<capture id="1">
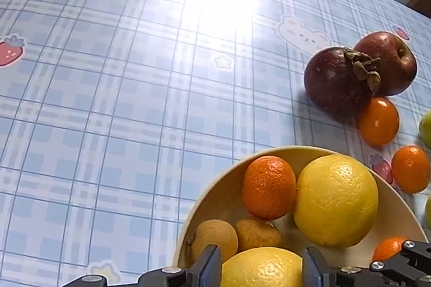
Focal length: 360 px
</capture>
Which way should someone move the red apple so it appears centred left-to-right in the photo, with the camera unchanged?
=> left
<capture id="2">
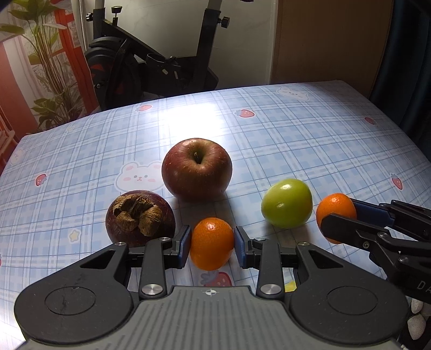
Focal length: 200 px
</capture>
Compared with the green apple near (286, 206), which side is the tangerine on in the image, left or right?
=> left
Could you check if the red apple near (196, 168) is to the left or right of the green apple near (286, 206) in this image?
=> left
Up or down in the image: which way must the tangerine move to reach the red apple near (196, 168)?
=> up
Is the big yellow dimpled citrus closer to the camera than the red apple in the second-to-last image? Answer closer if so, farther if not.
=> closer
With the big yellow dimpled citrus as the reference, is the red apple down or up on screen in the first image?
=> up
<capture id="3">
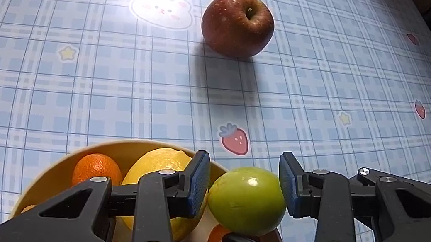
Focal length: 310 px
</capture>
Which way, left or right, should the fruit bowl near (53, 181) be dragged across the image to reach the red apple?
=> right
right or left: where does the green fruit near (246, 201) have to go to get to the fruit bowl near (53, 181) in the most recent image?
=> left
